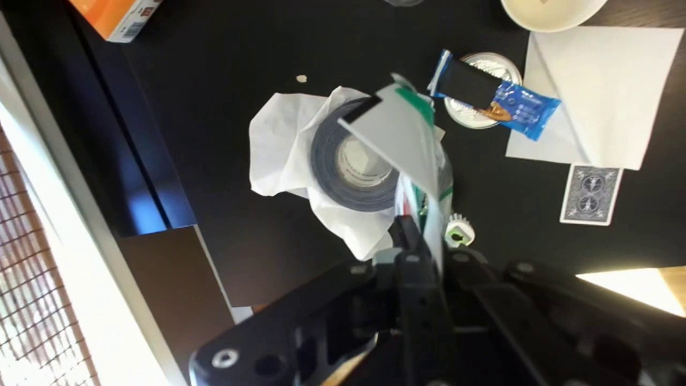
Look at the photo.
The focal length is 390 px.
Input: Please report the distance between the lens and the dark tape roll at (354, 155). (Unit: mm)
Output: 548
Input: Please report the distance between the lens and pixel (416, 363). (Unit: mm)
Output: 75
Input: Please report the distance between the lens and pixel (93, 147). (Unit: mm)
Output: 1033
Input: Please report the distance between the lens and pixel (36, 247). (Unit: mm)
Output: 1006
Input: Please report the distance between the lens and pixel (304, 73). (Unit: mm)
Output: 552
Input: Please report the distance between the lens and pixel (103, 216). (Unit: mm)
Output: 1104
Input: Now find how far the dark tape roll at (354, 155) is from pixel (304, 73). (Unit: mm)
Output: 136
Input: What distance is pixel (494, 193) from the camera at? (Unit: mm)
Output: 558
